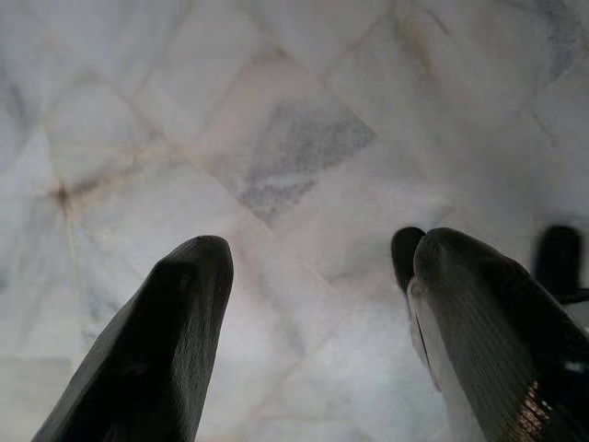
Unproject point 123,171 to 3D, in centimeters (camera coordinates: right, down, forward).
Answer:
(-31.9, -9.2, 67.9)

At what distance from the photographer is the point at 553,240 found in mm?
587

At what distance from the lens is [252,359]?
661 millimetres

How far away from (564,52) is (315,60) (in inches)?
15.61

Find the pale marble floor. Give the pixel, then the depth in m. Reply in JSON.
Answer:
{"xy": [277, 137], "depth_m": 0.645}

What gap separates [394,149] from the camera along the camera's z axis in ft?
2.038

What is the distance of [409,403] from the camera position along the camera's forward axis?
24.91 inches

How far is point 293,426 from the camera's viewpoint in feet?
2.156

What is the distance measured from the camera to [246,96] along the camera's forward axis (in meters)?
0.651

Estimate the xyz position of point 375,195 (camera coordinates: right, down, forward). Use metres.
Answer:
(0.130, -0.044, 0.627)

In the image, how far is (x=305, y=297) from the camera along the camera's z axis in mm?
646

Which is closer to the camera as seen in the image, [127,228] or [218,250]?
[218,250]

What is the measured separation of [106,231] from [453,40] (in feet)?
2.260

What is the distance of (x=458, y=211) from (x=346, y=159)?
7.94 inches

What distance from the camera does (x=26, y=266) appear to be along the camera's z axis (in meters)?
0.706

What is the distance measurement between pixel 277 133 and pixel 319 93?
0.326ft

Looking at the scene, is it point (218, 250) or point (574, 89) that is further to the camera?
point (574, 89)
